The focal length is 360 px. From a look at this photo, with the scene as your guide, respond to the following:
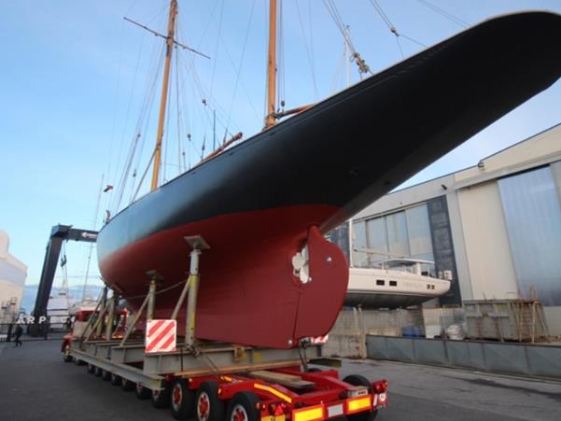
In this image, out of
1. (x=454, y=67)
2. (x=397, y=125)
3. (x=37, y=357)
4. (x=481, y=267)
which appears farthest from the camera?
(x=481, y=267)

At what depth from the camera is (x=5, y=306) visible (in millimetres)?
40576

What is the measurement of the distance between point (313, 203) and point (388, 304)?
18.6 metres

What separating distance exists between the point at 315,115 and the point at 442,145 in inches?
70.8

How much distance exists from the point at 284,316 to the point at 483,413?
345 cm

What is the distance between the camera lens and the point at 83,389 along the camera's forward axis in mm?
7399

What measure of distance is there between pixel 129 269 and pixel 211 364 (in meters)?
4.02

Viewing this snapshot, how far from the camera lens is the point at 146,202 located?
24.9 feet

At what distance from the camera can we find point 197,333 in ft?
21.3

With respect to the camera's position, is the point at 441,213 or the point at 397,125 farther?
the point at 441,213

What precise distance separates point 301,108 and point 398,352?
9645 mm

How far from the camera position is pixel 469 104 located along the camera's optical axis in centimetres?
416

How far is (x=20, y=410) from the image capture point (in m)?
5.70

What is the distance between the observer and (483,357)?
9403 millimetres

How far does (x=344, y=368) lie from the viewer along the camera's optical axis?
34.4ft

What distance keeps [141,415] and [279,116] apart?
5.03 m

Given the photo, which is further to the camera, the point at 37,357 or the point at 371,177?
the point at 37,357

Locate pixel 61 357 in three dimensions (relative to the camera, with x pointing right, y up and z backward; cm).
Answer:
(-857, -573, -1386)

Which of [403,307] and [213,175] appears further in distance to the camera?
[403,307]

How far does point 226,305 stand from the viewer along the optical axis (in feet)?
19.7

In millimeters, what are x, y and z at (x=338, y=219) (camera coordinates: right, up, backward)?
(1006, -163, -6239)

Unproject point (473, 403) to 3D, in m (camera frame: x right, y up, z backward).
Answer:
(3.32, -3.32, -6.18)

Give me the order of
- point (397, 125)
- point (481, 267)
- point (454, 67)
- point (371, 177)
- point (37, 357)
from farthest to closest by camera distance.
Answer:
point (481, 267) → point (37, 357) → point (371, 177) → point (397, 125) → point (454, 67)
